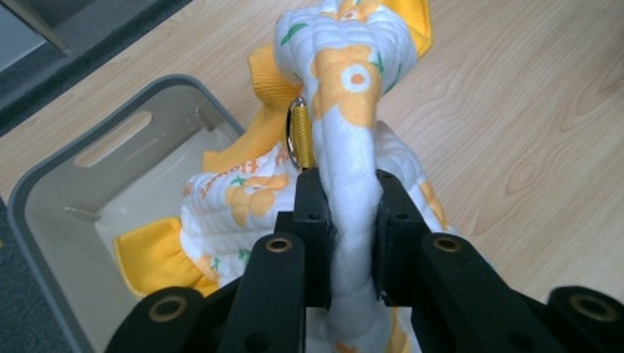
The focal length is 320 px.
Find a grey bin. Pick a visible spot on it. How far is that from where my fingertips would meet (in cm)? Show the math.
Where the fingertips would meet: pixel (341, 194), depth ≈ 11.2 cm
Grey bin: pixel (105, 187), depth ≈ 33.4 cm
Ahead = object depth - fingertip depth = 33.4 - 11.2 = 22.2 cm
Right of the fingertips ≈ -22.8 cm
Down from the fingertips ≈ 0.6 cm
Distance = √(ahead² + right² + down²) = √(22.2² + (-22.8)² + 0.6²) = 31.8 cm
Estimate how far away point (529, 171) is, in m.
0.325
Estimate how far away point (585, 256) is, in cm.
29.4
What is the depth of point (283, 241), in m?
0.072
